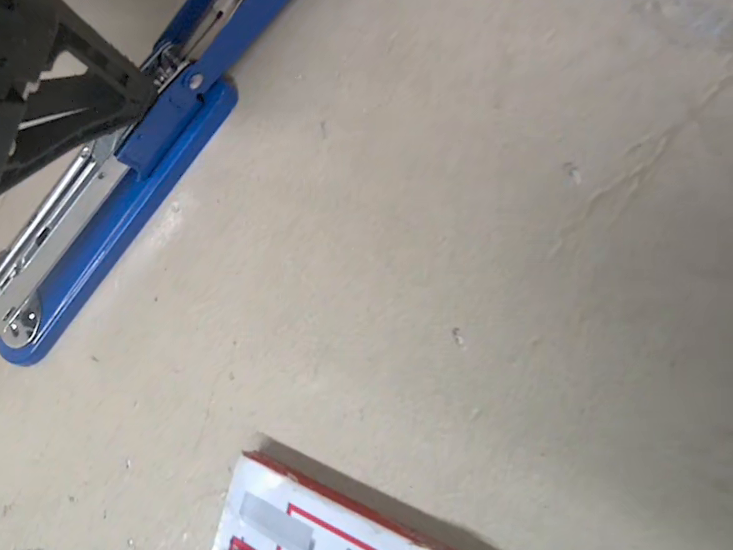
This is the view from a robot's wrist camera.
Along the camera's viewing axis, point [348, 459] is 22 centimetres out.
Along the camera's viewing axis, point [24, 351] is 27 centimetres out.
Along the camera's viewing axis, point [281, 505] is 22 centimetres out.
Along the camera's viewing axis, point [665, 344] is 20 centimetres out.
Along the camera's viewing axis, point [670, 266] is 21 centimetres out.
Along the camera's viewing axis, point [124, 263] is 27 centimetres out.
